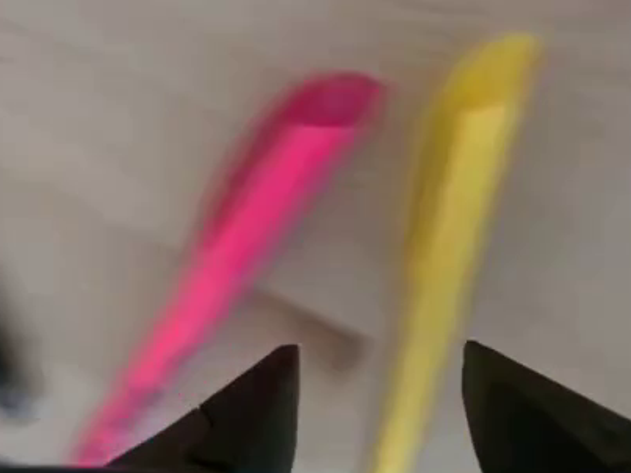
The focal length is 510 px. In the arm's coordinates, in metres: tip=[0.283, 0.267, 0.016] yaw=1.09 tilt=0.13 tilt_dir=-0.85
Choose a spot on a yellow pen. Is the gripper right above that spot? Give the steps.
Yellow pen: at (445, 241)
Spot straight below the gripper: (378, 322)
Error right in the picture ≈ 0.014 m
Error up in the picture ≈ 0.023 m
Picture right, in the arm's axes = (cos(yaw), sin(yaw)) = (cos(1.09), sin(1.09)) = (0.462, 0.887)
Picture up, in the arm's axes = (-sin(yaw), cos(yaw)) = (-0.887, 0.462)
Move = error right * picture right + error up * picture up = 0.014 * (0.462, 0.887) + 0.023 * (-0.887, 0.462) = (-0.014, 0.023) m
New position = tip + move = (0.283, 0.267) + (-0.014, 0.023) = (0.269, 0.290) m
Distance to move = sqrt((-0.014)^2 + 0.023^2) = 0.027 m
Lined up (within 0.02 m)? 0.027 >= 0.02, so no
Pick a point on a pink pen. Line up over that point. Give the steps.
Pink pen: at (238, 241)
Spot straight below the gripper: (378, 322)
Error right in the picture ≈ -0.031 m
Error up in the picture ≈ 0.022 m
Picture right, in the arm's axes = (cos(yaw), sin(yaw)) = (cos(1.09), sin(1.09)) = (0.462, 0.887)
Picture up, in the arm's axes = (-sin(yaw), cos(yaw)) = (-0.887, 0.462)
Move = error right * picture right + error up * picture up = -0.031 * (0.462, 0.887) + 0.022 * (-0.887, 0.462) = (-0.034, -0.017) m
New position = tip + move = (0.283, 0.267) + (-0.034, -0.017) = (0.249, 0.250) m
Distance to move = sqrt((-0.034)^2 + (-0.017)^2) = 0.038 m
Lined up before moving (within 0.02 m)? 0.038 >= 0.02, so no
